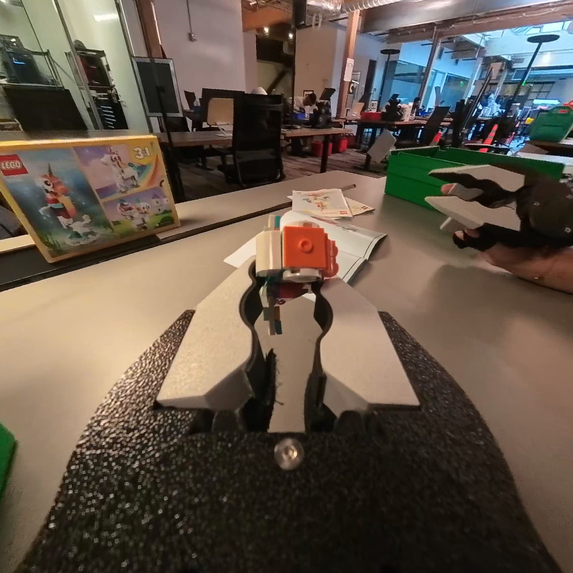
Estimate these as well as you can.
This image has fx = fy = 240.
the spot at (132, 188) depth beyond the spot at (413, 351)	0.286 meters.
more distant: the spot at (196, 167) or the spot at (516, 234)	The spot at (196, 167).
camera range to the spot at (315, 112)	3.168 meters.
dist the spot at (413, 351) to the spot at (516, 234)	0.289 meters.
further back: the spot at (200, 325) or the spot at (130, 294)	The spot at (130, 294).
